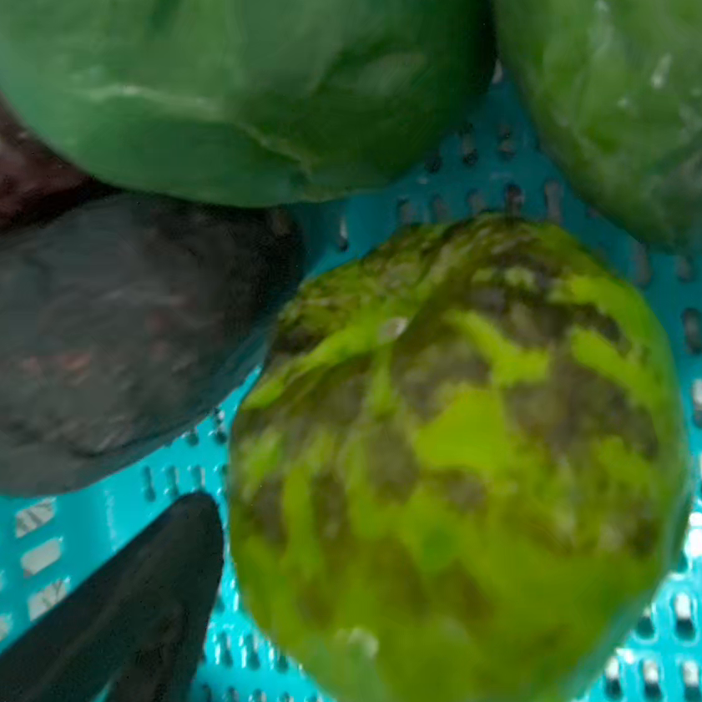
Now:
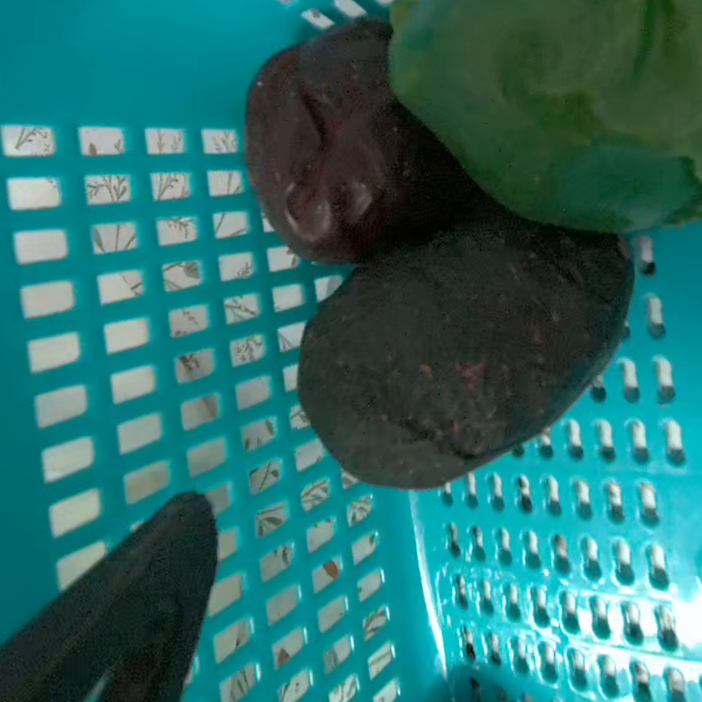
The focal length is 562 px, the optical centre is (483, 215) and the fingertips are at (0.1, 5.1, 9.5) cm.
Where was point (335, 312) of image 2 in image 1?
out of view
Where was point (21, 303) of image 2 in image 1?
out of view
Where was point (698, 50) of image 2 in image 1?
[224, 7]
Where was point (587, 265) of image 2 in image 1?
[220, 240]
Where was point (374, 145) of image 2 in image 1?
out of view
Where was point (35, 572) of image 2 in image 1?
out of view
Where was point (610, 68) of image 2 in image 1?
[115, 19]
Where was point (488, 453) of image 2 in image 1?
[120, 449]
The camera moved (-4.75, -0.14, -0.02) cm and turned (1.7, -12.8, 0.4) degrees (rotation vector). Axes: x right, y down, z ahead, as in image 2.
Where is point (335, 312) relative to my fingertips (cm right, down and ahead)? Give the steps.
Match in image 1: out of view, so can't triangulate
Estimated depth ≈ 13.5 cm
Right of the camera = (x - centre x) × depth / focal length = (335 - 483) × 13.5 / 562 = -3.6 cm
Down from the camera = (y - centre y) × depth / focal length = (312 - 215) × 13.5 / 562 = 2.3 cm
Offset = (right, down, depth) - fingertips = (-3.6, 2.3, 13.5) - (0.1, 5.1, 9.5) = (-3.7, -2.8, 4.0) cm
Between the fingers? no
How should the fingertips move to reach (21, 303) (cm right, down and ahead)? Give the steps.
Match in image 1: out of view, so can't triangulate
Estimated depth ≈ 12.0 cm
Right of the camera = (x - centre x) × depth / focal length = (21 - 483) × 12.0 / 562 = -9.9 cm
Down from the camera = (y - centre y) × depth / focal length = (303 - 215) × 12.0 / 562 = 1.9 cm
Offset = (right, down, depth) - fingertips = (-9.9, 1.9, 12.0) - (0.1, 5.1, 9.5) = (-10.0, -3.2, 2.5) cm
Between the fingers? no
